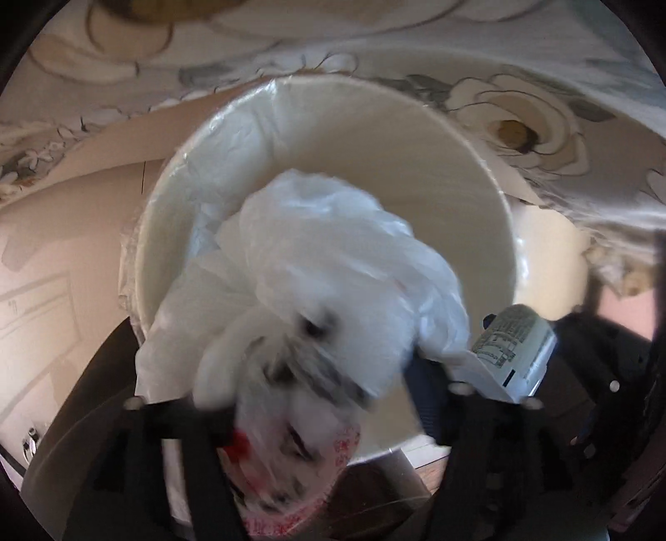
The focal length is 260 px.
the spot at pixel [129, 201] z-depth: 315 mm
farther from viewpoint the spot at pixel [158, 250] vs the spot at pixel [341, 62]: the spot at pixel [158, 250]
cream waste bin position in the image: [444, 180]
